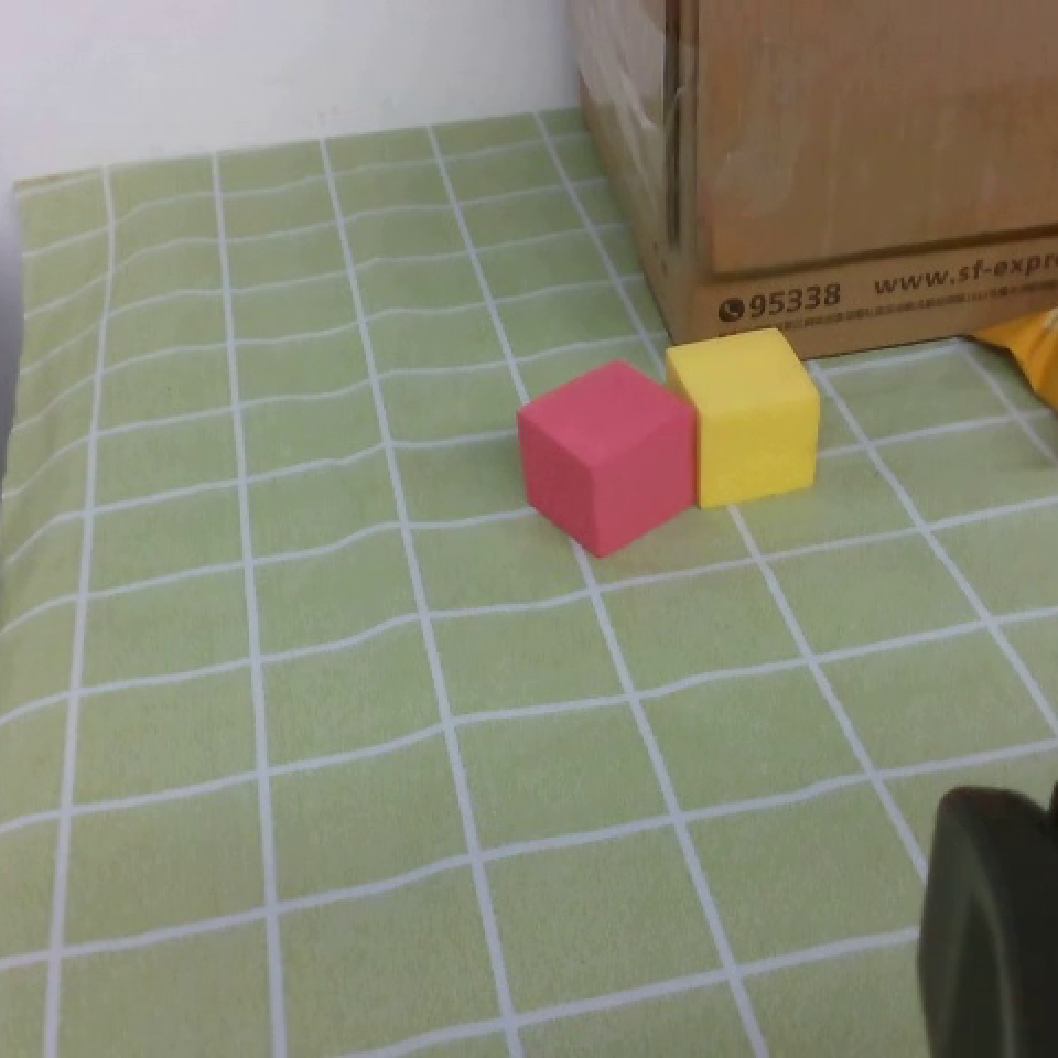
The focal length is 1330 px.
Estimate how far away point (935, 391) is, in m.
0.440
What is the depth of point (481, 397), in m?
0.461
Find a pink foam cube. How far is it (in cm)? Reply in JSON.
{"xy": [605, 455], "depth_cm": 37.2}
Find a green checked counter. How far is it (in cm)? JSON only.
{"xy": [362, 730], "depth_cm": 35.1}
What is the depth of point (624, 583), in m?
0.384
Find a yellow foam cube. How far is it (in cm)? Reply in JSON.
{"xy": [746, 415], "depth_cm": 38.5}
